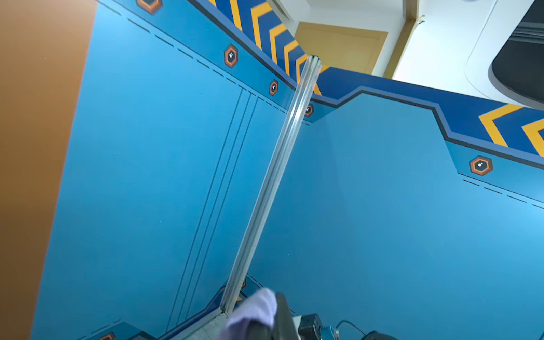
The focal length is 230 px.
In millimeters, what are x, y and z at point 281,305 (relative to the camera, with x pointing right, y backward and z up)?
(4, -82, -46)

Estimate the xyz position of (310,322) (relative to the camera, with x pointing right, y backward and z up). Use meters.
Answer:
(0.052, -0.307, -0.194)

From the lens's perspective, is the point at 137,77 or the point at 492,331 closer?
the point at 137,77

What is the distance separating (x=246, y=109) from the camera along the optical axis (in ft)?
2.112

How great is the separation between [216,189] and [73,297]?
359 mm

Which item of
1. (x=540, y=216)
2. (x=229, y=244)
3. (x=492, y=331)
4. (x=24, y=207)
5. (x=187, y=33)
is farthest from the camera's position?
(x=229, y=244)

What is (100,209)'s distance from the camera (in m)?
0.423

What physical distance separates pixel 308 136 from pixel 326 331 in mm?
567

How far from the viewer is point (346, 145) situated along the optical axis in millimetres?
708

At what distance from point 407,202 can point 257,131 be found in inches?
18.44

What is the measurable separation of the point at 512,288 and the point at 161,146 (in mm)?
825

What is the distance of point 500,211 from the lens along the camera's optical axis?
1.704ft

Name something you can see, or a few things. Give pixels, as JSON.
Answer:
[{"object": "tan door", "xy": [339, 48]}]

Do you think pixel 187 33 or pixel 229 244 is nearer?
pixel 187 33

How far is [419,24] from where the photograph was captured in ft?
6.765

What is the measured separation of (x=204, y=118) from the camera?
53.8 cm

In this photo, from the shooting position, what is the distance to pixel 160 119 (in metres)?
0.453

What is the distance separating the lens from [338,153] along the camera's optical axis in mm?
721
